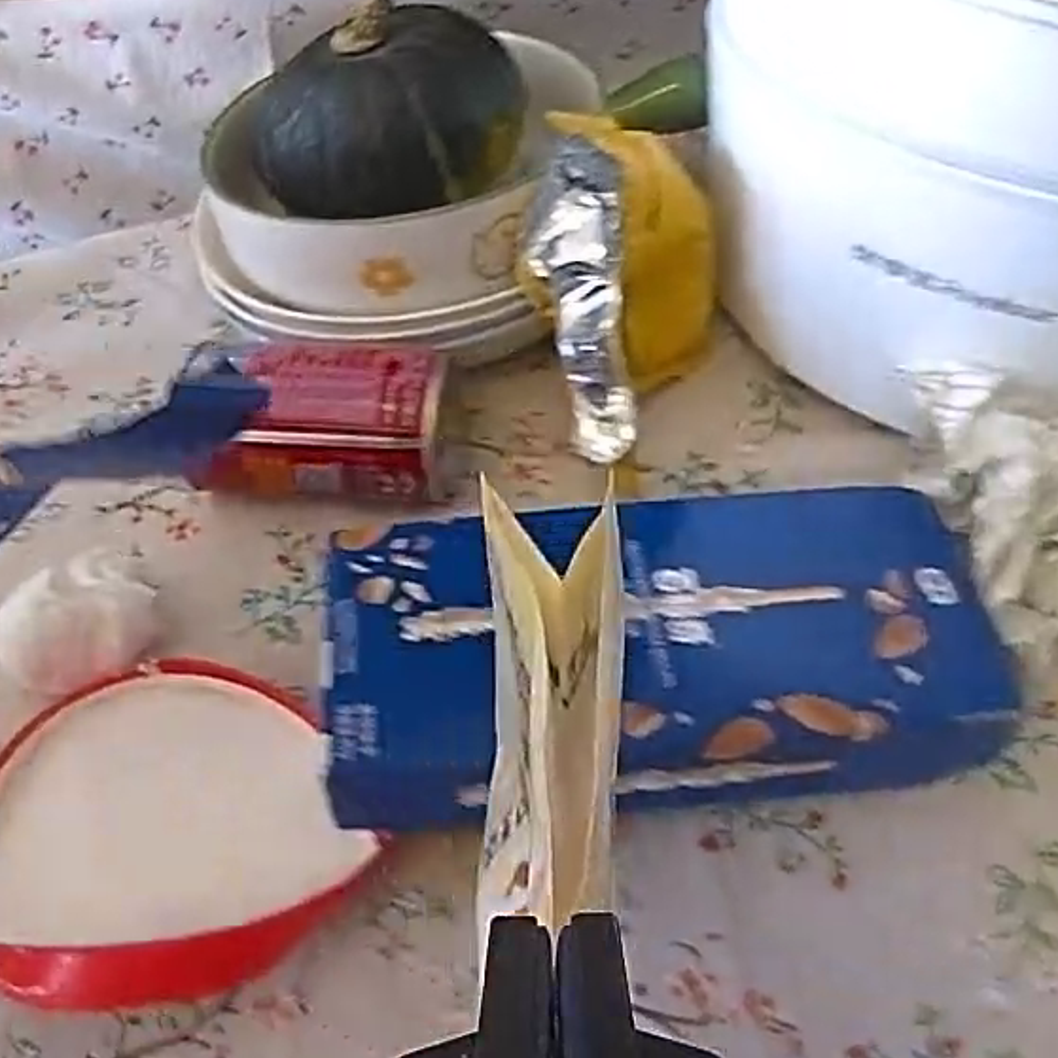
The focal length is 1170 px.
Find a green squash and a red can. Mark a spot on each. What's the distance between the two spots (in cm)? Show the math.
Green squash: at (404, 110), depth ≈ 35.3 cm
Red can: at (351, 426), depth ≈ 34.3 cm
Gap across the image ≈ 11.1 cm
Depth gap = 35.3 - 34.3 = 1.0 cm
Distance = sqrt(gap across the image^2 + depth gap^2) = sqrt(11.1^2 + 1.0^2) = 11.1 cm
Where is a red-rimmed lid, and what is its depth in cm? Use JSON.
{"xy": [76, 888], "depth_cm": 29.2}
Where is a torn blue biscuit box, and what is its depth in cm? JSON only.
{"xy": [812, 640], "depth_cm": 29.9}
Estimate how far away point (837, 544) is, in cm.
32.3
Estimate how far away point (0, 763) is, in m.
0.30
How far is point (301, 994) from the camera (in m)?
0.28
